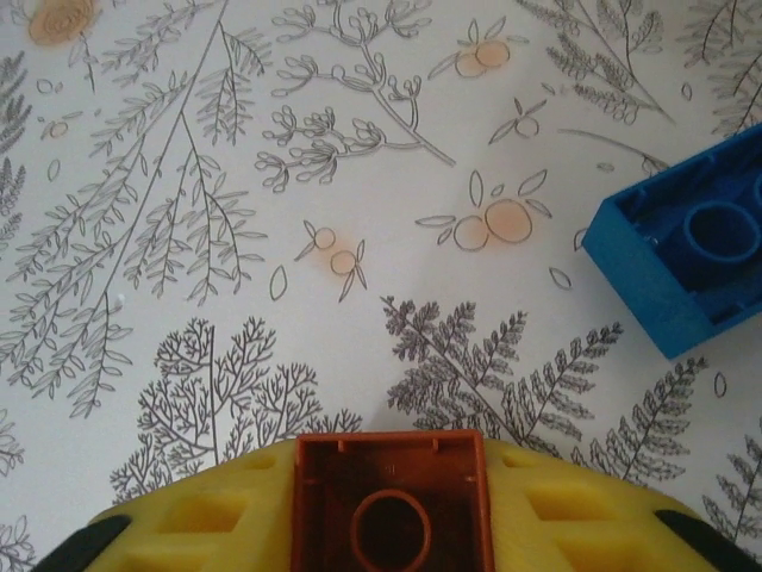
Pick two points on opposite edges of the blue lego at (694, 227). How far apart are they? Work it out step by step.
Physical span ≈ 3.2 cm
Edge pixels: (666, 171), (740, 321)
Apparent span = √((740 - 666)² + (321 - 171)²) = 167 px
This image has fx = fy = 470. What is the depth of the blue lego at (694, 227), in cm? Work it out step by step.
Depth = focal length × physical span / apparent span = 470 × 3.2 / 167 = 9.0 cm
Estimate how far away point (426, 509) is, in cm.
8.7
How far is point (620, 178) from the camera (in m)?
0.119
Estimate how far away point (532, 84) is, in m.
0.134
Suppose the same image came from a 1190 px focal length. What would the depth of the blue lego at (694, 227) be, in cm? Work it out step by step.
Depth = focal length × physical span / apparent span = 1190 × 3.2 / 167 = 22.8 cm
